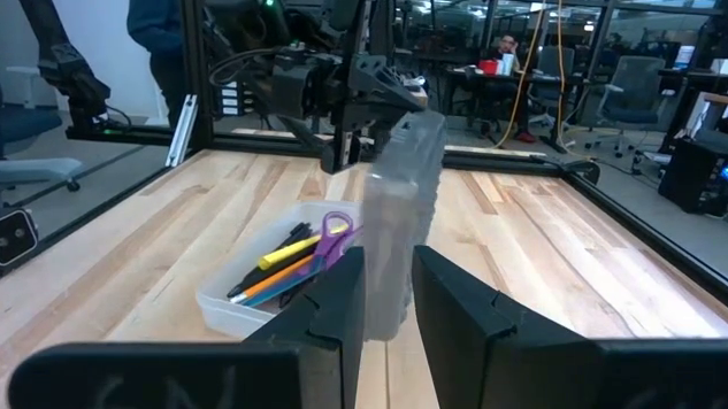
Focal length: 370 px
**How far into the scene is the point at 505,60, counting from the camera? Report lengths in millimeters. Answer in a sentence.**
The picture puts the point at 505,60 at a depth of 3288 millimetres.

**Along the viewing direction, how far away is the point at 48,270? Report lengths in millimeters. Answer in a sentence.**
The camera is separated from the point at 48,270 by 377 millimetres.

**Is the point at 385,86 in front of the point at 556,110, as seen from the camera? Answer yes or no.**
Yes.

**Identify the one closer to the camera: the point at 97,293 or the point at 437,74. Answer in a sentence.**
In the comparison between the point at 97,293 and the point at 437,74, the closer to the camera is the point at 97,293.

